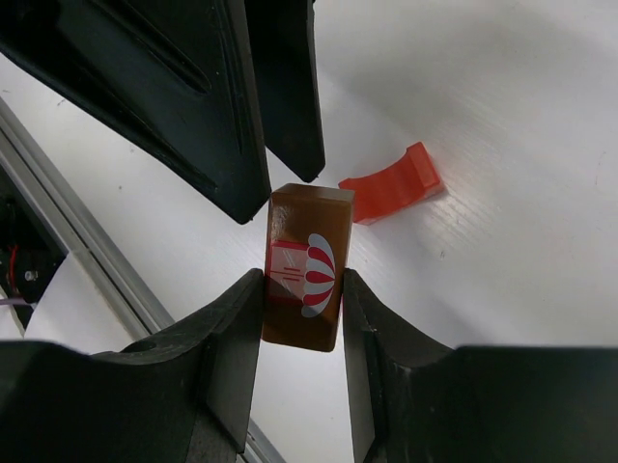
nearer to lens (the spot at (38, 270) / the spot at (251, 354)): the spot at (251, 354)
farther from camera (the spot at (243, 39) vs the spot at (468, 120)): the spot at (468, 120)
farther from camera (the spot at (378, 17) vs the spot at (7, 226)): the spot at (7, 226)
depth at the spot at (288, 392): 28.6 cm
